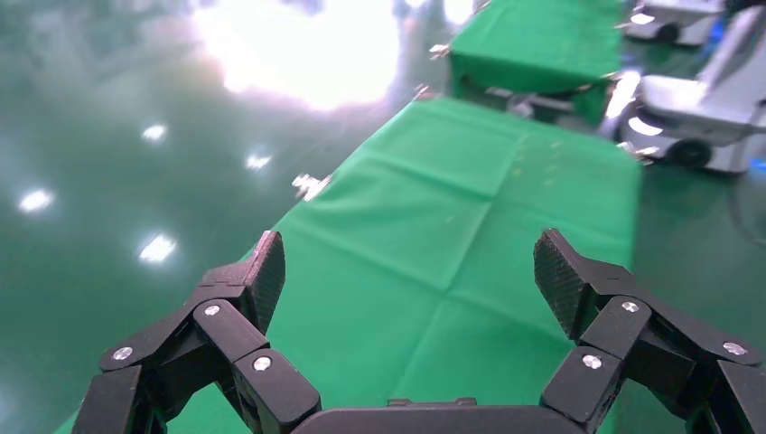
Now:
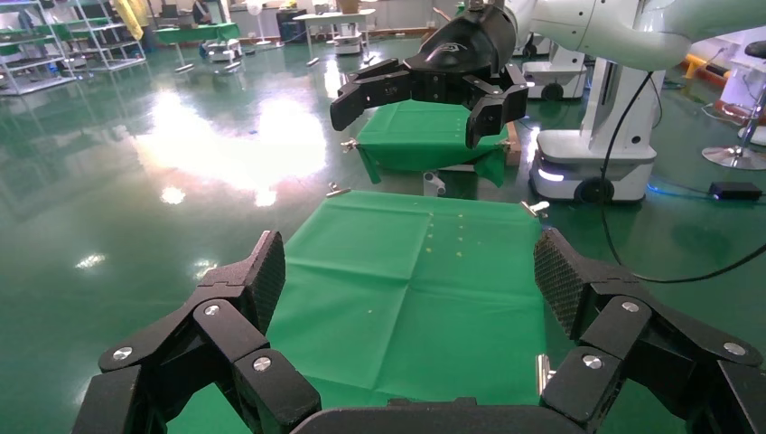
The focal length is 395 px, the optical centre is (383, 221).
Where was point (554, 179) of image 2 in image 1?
[645, 132]
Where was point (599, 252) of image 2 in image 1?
[675, 219]
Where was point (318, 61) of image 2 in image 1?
out of view
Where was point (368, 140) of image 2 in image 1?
[462, 47]
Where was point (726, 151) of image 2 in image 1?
out of view
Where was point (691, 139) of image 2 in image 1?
out of view
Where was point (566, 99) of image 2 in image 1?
[681, 44]
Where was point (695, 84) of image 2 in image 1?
out of view
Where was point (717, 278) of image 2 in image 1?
out of view
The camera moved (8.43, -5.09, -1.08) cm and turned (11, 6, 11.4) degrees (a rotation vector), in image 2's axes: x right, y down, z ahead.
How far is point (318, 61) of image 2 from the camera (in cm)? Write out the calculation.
Same point in image 1: out of view, so can't triangulate
Estimated depth ≈ 555.5 cm
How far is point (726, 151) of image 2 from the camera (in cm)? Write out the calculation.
Same point in image 1: out of view, so can't triangulate
Estimated depth ≈ 251.6 cm
